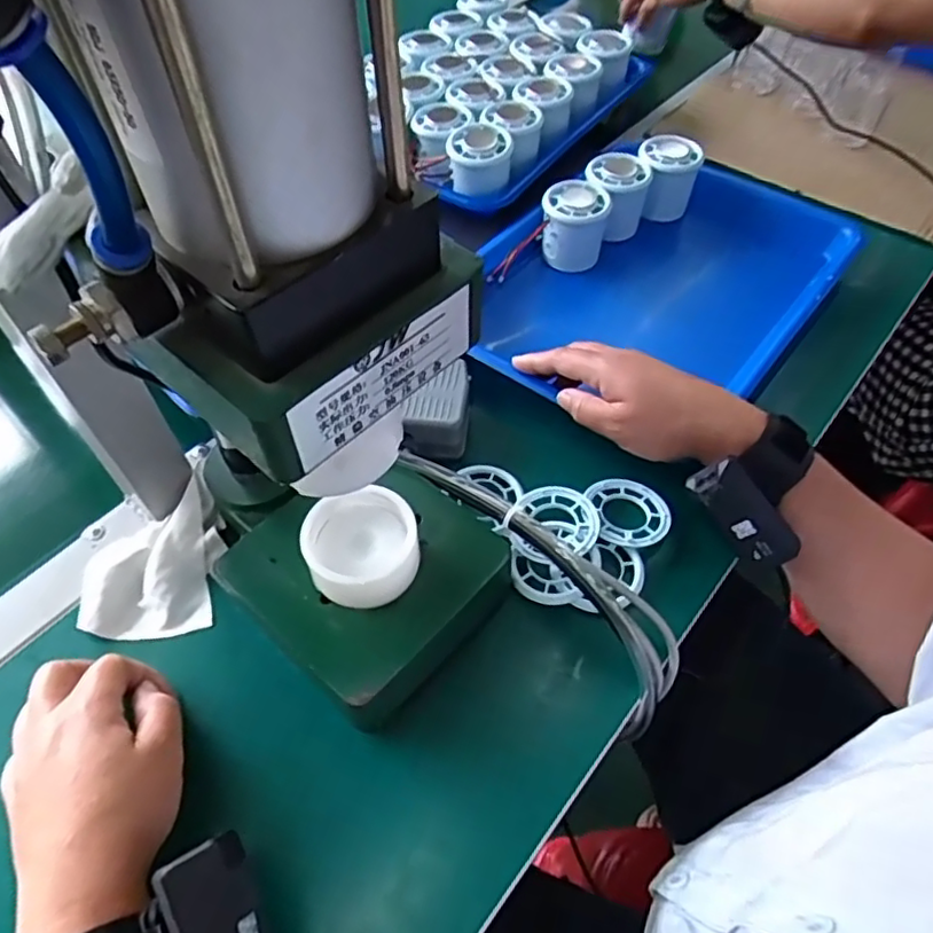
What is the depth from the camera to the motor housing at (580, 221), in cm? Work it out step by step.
Opposite edges: (574, 179), (574, 273)
Real size across the view ≈ 8.0 cm
Size in the image = 273 - 179 = 94 px
Focal length ≈ 690 px
Depth = focal length · real size / size in the image = 690 · 8.0 / 94 = 58.7 cm
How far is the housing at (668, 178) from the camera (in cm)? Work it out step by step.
Opposite edges: (668, 134), (668, 222)
Real size across the view ≈ 8.0 cm
Size in the image = 222 - 134 = 88 px
Depth = focal length · real size / size in the image = 690 · 8.0 / 88 = 62.7 cm
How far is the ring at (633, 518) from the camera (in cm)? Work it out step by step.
Opposite edges: (583, 493), (669, 529)
Real size across the view ≈ 6.1 cm
Size in the image = √((669 - 583)² + (529 - 493)²) = 93 px
Depth = focal length · real size / size in the image = 690 · 6.1 / 93 = 45.3 cm
